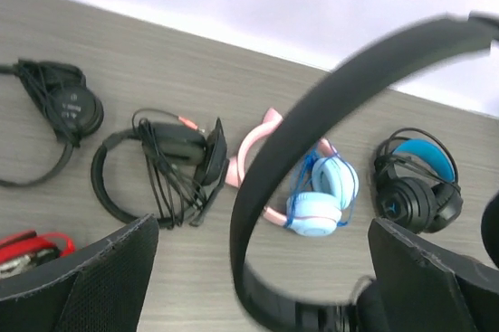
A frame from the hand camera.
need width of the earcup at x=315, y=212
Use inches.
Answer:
3.3 in wide.
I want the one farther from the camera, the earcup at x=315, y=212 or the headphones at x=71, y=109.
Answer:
The earcup, by depth.
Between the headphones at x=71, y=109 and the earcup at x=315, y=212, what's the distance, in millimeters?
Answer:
It comes to 360 mm.
